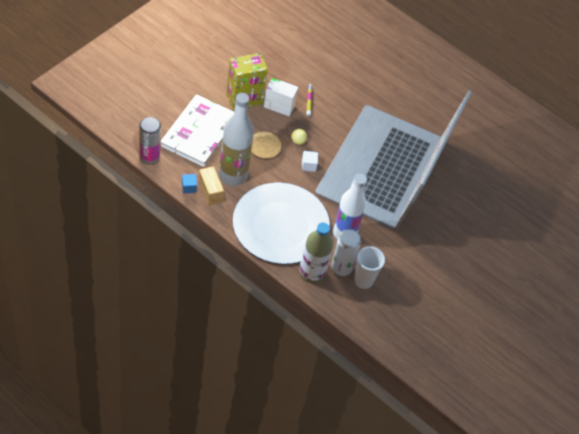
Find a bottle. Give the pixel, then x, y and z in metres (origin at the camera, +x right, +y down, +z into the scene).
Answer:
[236,144], at (-0.129, -0.178, 2.746)

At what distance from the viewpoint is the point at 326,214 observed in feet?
9.35

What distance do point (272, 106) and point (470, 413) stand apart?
986 millimetres

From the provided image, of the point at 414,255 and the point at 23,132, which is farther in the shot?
the point at 414,255

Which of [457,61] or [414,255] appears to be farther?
[457,61]

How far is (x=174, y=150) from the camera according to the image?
9.595 ft

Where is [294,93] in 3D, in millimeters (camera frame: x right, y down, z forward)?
(13, -327, 2985)

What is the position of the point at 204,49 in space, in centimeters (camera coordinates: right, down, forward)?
(-23.6, -46.9, 314.4)

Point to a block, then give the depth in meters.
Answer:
[309,161], 2.915 meters

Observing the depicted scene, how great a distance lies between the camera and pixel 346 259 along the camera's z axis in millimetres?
2704

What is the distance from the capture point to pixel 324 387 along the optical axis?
6.933ft

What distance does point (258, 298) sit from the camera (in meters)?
2.08

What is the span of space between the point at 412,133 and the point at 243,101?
0.59m

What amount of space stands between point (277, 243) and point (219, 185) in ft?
0.68

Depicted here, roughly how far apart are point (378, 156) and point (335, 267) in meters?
0.38

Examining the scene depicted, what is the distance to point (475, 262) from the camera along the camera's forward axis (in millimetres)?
2837

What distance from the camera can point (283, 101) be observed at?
9.849 feet

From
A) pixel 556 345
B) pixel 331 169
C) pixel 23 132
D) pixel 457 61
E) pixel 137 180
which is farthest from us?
pixel 137 180

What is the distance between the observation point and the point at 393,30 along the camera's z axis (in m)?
3.27
